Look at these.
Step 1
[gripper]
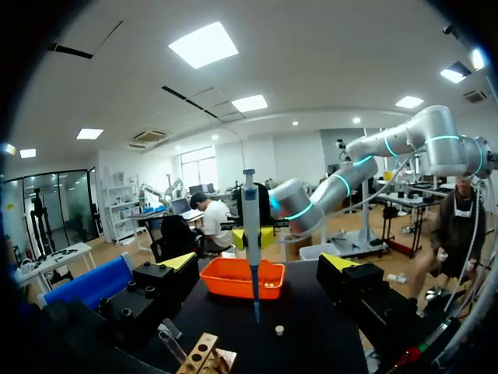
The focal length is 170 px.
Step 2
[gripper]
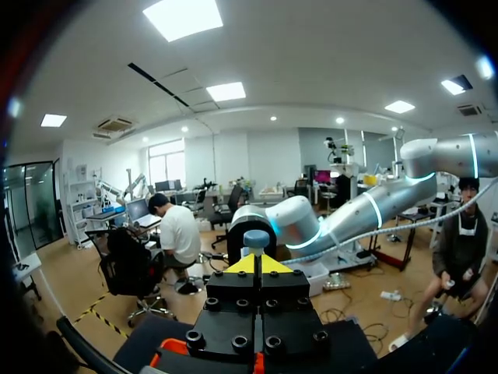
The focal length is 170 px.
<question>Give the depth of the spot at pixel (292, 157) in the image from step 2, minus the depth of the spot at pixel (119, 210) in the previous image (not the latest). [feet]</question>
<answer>5.2 ft</answer>
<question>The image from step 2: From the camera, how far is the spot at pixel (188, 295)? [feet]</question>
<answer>About 4.7 ft</answer>
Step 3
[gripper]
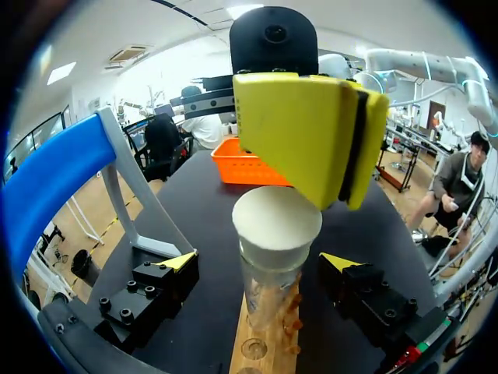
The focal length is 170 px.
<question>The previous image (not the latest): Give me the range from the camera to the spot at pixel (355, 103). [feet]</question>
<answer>About 8.7 ft</answer>
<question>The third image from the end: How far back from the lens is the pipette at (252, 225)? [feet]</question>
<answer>About 0.8 ft</answer>
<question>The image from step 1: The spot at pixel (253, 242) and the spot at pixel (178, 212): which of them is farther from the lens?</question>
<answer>The spot at pixel (178, 212)</answer>
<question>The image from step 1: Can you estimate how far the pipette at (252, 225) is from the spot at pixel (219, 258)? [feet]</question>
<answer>About 1.6 ft</answer>
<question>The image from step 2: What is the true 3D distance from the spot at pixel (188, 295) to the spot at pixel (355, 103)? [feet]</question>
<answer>About 14.2 ft</answer>
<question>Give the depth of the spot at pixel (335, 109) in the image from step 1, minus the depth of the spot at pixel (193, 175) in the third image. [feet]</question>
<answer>8.7 ft</answer>
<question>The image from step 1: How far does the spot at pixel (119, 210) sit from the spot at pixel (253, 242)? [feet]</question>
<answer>About 15.8 ft</answer>
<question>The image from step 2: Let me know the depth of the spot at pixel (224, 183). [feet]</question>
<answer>About 16.0 ft</answer>
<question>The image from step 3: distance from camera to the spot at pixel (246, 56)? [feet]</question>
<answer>About 0.3 ft</answer>
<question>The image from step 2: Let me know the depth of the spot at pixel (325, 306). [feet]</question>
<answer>About 3.8 ft</answer>
